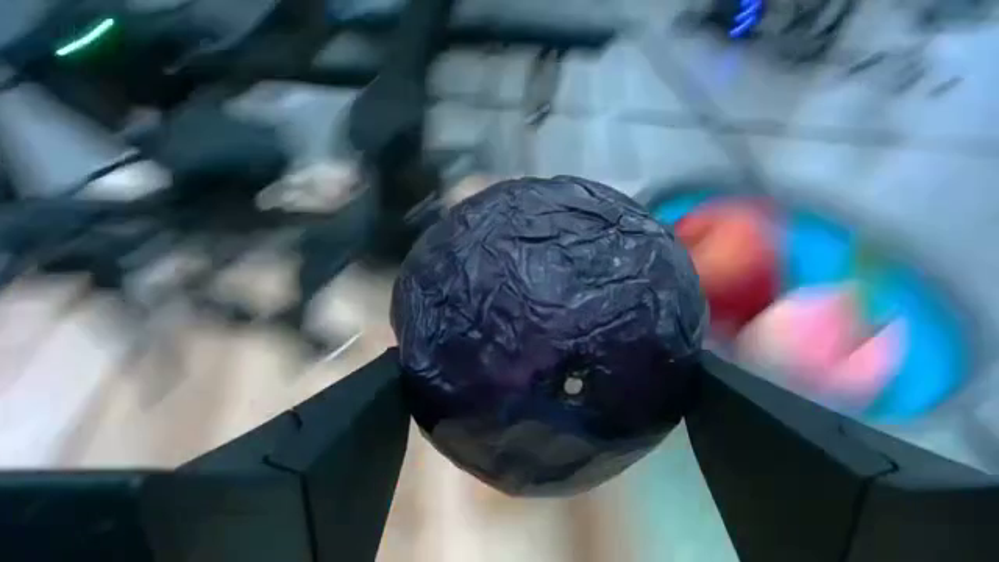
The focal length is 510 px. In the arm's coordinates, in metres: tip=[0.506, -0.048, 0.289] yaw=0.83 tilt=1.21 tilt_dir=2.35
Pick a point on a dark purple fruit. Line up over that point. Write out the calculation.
Dark purple fruit: at (550, 331)
Spot straight below the gripper: (550, 371)
Offset right in the picture ≈ -0.005 m
Offset up in the picture ≈ -0.012 m (as if seen from straight overhead; perspective puts the point's pixel above the landing spot)
Picture right, in the arm's axes = (cos(yaw), sin(yaw)) = (cos(0.83), sin(0.83)) = (0.675, 0.738)
Picture up, in the arm's axes = (-sin(yaw), cos(yaw)) = (-0.738, 0.675)
Move = offset right × picture right + offset up × picture up = -0.005 × (0.675, 0.738) + (-0.012) × (-0.738, 0.675) = (0.005, -0.012) m
New position = tip + move = (0.506, -0.048) + (0.005, -0.012) = (0.511, -0.060) m
Distance to move = √(0.005² + (-0.012)²) = 0.013 m
Lined up before the move (within 0.02 m)? 0.013 < 0.02, so yes
